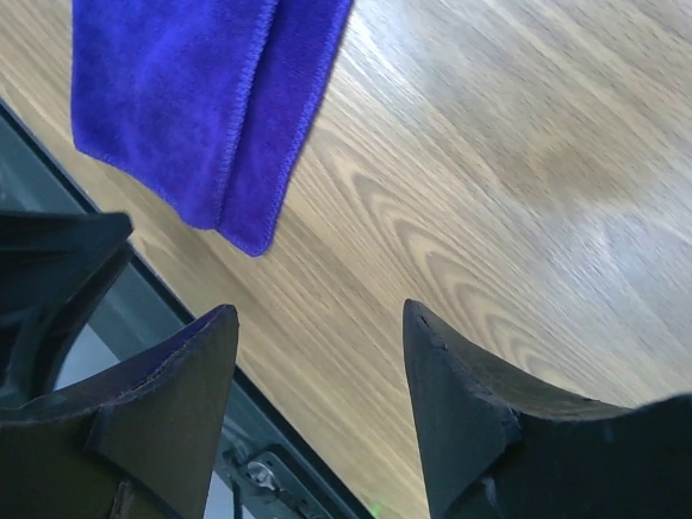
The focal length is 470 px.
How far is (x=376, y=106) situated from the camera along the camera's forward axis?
0.202 meters

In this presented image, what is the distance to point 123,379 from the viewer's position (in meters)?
0.085

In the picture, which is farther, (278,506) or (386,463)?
(278,506)

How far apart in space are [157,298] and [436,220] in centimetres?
24.5

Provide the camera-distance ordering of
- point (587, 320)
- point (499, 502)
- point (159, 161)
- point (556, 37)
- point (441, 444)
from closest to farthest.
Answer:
point (499, 502) < point (441, 444) < point (556, 37) < point (587, 320) < point (159, 161)

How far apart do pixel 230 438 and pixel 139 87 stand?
28.0cm

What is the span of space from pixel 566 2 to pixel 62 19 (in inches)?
11.18

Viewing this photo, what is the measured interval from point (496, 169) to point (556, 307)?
6.5 centimetres

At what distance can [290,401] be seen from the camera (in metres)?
0.330

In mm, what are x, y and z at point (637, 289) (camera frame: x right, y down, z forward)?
(112, 12, 181)

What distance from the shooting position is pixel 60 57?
29.7 centimetres

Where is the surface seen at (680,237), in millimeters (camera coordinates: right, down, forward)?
(118, -8, 166)

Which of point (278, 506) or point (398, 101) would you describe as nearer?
point (398, 101)

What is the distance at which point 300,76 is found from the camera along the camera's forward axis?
0.210 m

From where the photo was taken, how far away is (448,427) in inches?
3.61

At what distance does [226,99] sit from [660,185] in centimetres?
18.7

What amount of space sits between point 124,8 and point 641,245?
26.9 cm

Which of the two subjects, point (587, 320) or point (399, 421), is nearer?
point (587, 320)

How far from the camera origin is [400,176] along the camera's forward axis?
0.211m

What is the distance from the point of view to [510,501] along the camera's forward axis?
6.3cm

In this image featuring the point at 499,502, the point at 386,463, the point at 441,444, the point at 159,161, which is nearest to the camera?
the point at 499,502

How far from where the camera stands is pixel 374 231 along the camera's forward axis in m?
0.231

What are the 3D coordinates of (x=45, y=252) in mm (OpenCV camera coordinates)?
(-154, -3, 237)
